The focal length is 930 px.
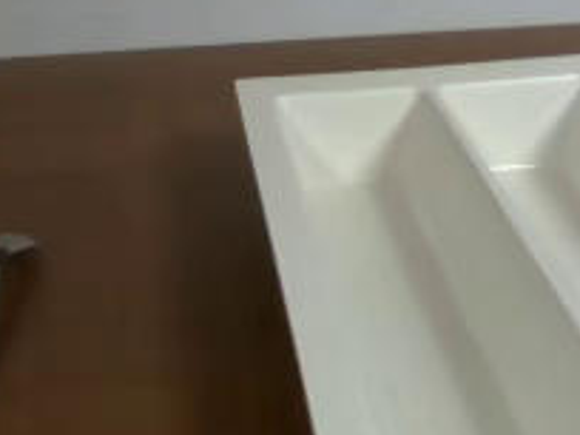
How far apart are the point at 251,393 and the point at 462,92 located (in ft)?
0.63

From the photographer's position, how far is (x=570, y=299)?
0.33 m

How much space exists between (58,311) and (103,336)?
2.6cm

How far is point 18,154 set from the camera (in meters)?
0.50

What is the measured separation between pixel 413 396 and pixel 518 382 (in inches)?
1.53

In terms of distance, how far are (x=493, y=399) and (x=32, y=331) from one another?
0.610ft

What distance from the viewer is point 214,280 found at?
0.41 metres

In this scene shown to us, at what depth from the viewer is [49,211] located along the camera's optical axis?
1.502 ft

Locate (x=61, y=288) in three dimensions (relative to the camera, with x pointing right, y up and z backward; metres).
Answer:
(-0.103, -0.031, -0.406)

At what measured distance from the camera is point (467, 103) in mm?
463

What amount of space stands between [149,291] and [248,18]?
0.27m

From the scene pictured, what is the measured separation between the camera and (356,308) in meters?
0.41

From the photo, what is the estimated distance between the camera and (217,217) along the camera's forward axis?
456 mm

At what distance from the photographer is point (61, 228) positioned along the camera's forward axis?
444mm

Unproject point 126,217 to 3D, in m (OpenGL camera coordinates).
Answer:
(-0.082, 0.000, -0.454)

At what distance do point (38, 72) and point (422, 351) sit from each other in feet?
1.10

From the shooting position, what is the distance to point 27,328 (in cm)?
38.4

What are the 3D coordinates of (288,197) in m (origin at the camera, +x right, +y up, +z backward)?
(-0.002, 0.008, -0.370)
